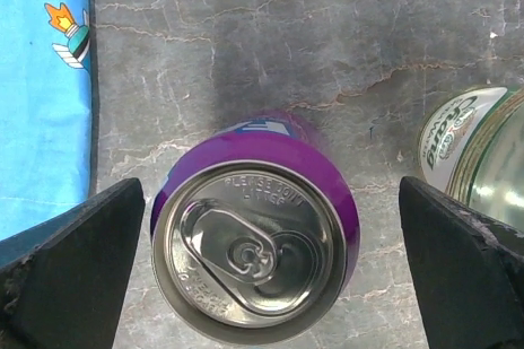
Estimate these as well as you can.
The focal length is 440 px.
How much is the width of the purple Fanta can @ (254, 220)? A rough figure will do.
Roughly 6 centimeters
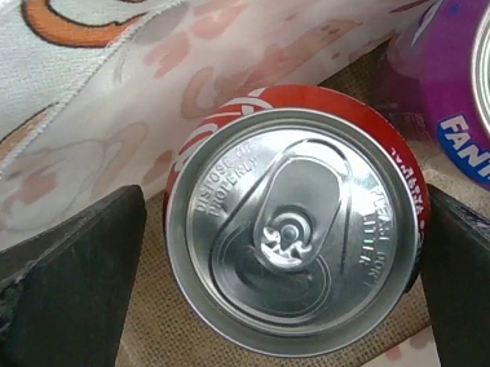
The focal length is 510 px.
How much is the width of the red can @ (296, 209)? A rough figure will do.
Roughly 6 centimeters
